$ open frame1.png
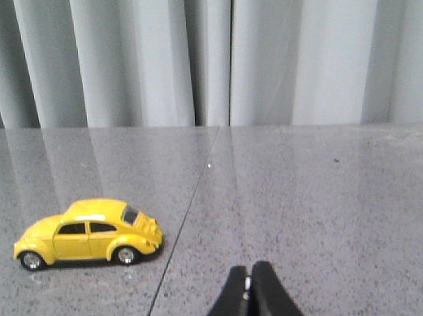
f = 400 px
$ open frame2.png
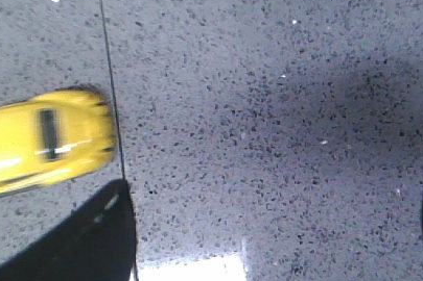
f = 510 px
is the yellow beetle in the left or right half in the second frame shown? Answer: left
